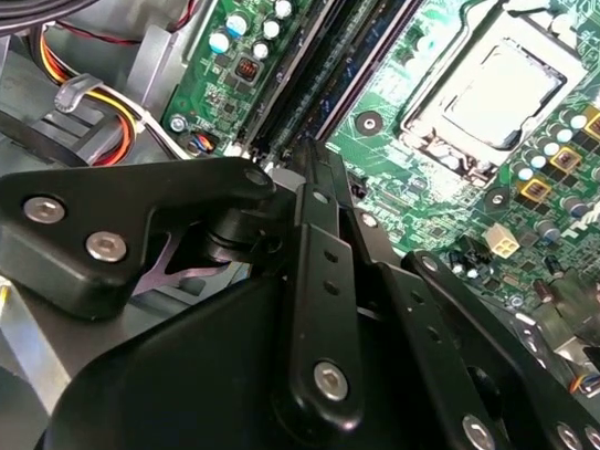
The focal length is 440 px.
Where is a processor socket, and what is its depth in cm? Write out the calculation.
Location: (504, 72)
Opposite edges: (447, 167), (536, 22)
Apparent span = √((536 − 447)² + (167 − 22)²) = 170 px
Physical span ≈ 6.7 cm
Distance = focal length × physical span / apparent span = 440 × 6.7 / 170 = 17.3 cm
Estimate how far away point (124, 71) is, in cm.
20.1
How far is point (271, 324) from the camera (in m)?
0.078
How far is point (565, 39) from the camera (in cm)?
16.9
